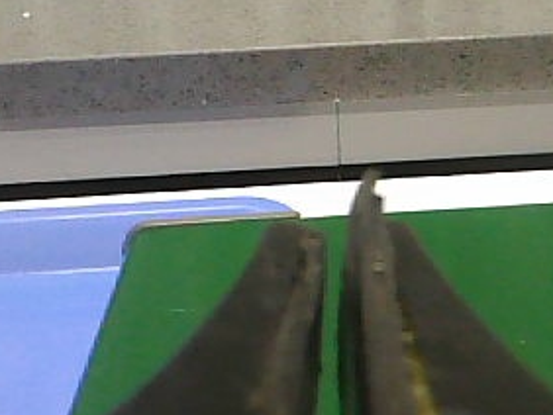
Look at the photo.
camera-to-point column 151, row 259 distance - 429mm
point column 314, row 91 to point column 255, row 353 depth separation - 526mm
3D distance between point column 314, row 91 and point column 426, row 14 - 105mm
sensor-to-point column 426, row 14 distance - 650mm
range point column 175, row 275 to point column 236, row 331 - 329mm
